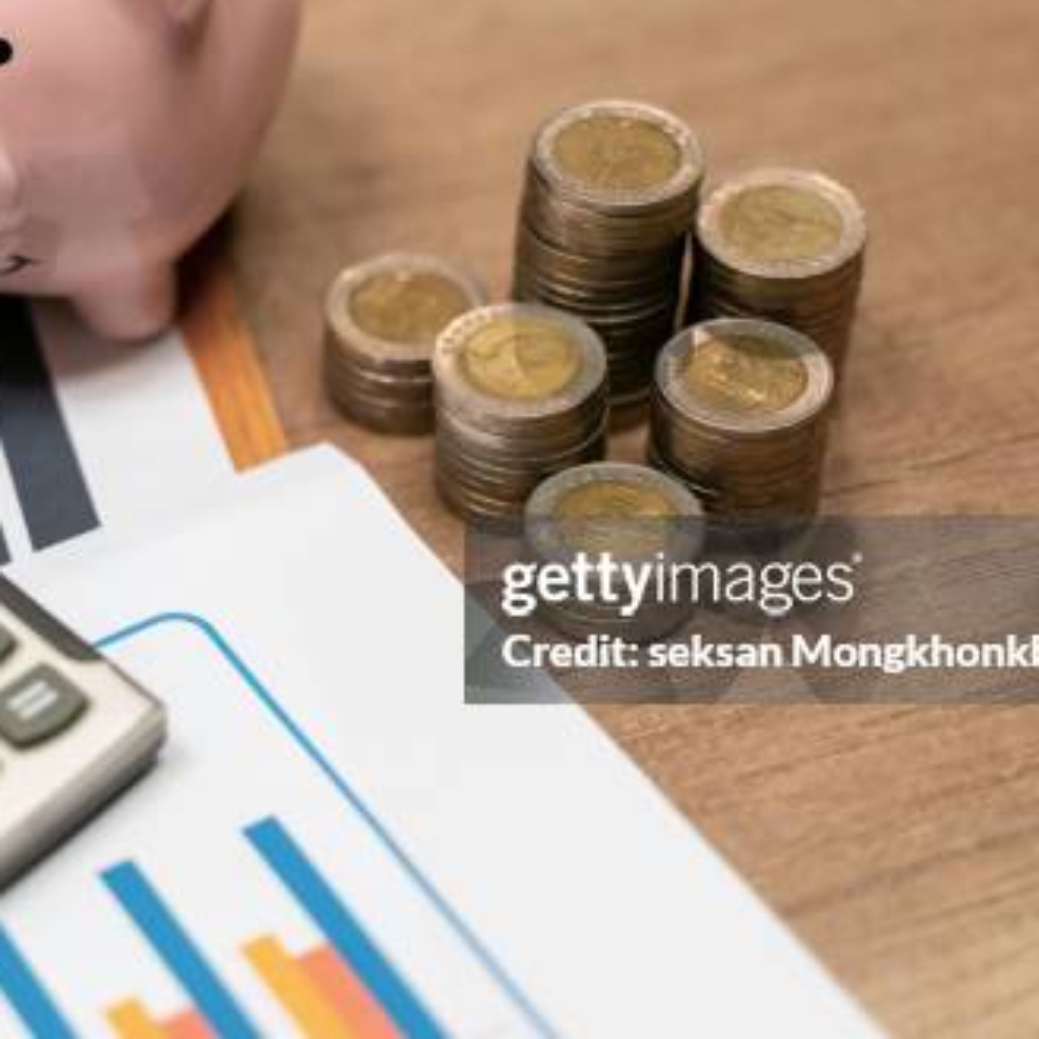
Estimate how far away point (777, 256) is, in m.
0.623
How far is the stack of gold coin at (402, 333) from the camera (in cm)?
64.5
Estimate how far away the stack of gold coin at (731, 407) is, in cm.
60.9
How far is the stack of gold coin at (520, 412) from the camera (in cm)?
61.5
